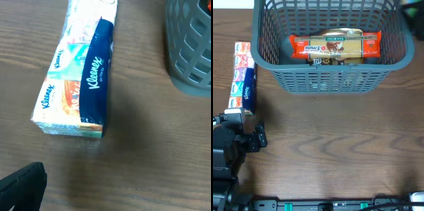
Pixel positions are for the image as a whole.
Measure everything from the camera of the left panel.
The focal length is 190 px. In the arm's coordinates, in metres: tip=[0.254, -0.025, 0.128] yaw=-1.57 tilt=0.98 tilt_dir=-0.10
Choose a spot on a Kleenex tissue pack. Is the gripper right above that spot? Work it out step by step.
Kleenex tissue pack: pixel (81, 83)
Going straight down, the gripper lands at: (109, 195)
Gap right in the image ≈ -0.041 m
Gap up in the image ≈ 0.110 m
Image right, in the arm's axes = (cos(yaw), sin(yaw)) = (cos(-1.57), sin(-1.57)) = (0.001, -1.000)
Image up, in the arm's axes = (-sin(yaw), cos(yaw)) = (1.000, 0.001)
Move = gap right · image right + gap up · image up = -0.041 · (0.001, -1.000) + 0.110 · (1.000, 0.001) = (0.110, 0.041) m
Goal = tip + move = (0.254, -0.025) + (0.110, 0.041) = (0.364, 0.016) m
Distance to move = √(0.110² + 0.041²) = 0.117 m
Lined up (within 0.02 m)? 0.117 ≥ 0.02, so no
